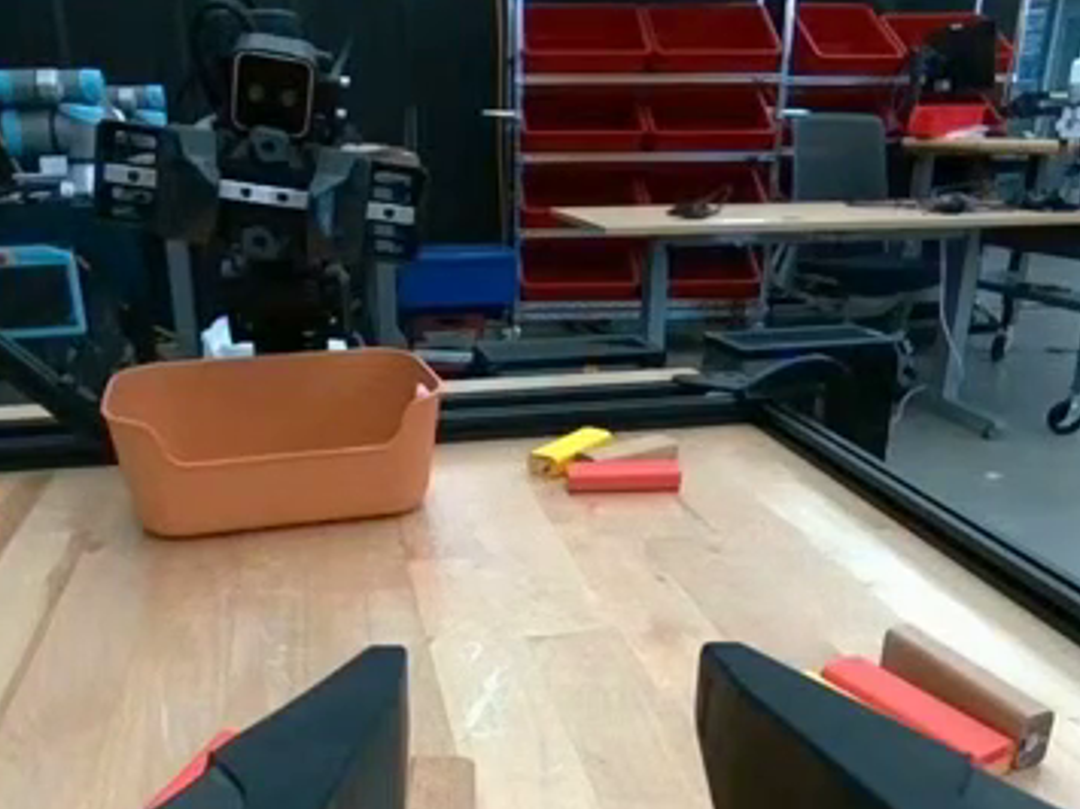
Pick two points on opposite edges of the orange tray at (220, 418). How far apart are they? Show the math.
Physical size: about 18.1 cm
Edge pixels: (116, 454), (432, 431)
Apparent size = sqrt((432 - 116)^2 + (454 - 431)^2) = 317 px
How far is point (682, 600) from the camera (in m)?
0.504
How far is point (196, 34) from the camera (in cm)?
60.0
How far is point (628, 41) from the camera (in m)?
3.689
